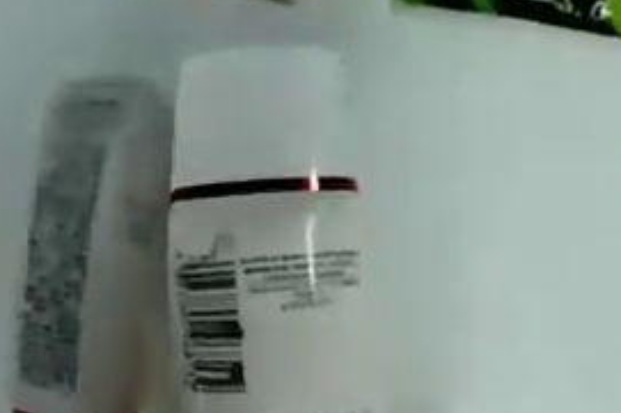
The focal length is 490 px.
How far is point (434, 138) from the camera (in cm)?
12.7
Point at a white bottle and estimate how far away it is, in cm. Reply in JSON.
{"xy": [271, 384], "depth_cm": 9.5}
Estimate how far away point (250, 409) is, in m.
0.095
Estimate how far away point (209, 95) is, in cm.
9.9
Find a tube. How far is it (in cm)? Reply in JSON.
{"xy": [74, 269], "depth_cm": 9.7}
